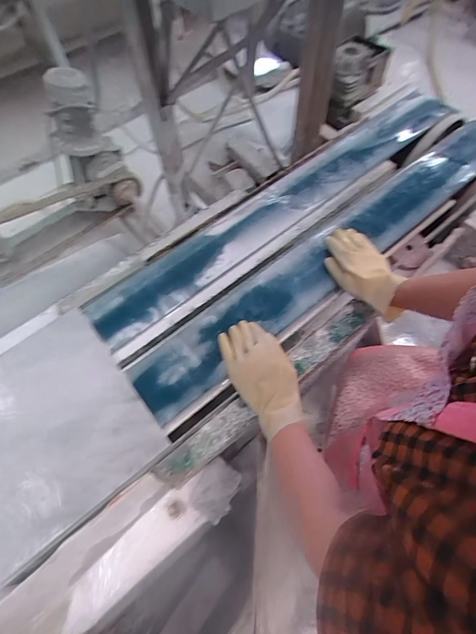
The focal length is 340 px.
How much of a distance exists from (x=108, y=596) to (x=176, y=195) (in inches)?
26.50

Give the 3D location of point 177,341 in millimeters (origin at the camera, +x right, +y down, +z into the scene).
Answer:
(-103, 42, 580)

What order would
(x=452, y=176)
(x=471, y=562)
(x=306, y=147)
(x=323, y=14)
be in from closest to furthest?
1. (x=471, y=562)
2. (x=323, y=14)
3. (x=452, y=176)
4. (x=306, y=147)

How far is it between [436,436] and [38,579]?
50.9cm

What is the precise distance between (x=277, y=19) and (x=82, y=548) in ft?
3.763

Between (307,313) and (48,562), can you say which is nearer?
(48,562)

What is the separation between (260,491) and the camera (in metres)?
0.517

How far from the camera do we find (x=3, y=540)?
1.468 ft

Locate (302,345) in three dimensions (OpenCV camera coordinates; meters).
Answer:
(0.107, 0.047, 0.563)

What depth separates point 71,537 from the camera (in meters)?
0.450

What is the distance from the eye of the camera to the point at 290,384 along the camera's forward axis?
1.626 feet

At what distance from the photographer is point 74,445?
19.77 inches

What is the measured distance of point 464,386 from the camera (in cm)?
22.9

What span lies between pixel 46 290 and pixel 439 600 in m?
0.812

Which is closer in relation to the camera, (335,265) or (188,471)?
(188,471)

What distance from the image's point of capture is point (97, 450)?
0.501m

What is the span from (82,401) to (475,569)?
0.524 metres

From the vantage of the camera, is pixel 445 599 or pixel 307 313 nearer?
pixel 445 599

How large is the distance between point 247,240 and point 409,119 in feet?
1.753

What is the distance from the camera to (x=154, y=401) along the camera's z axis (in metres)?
0.531

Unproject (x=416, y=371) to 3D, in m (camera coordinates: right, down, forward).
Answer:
(0.338, 0.104, 0.642)

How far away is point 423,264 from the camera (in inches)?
30.07

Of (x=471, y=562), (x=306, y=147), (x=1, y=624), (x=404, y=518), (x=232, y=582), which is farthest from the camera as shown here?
(x=232, y=582)
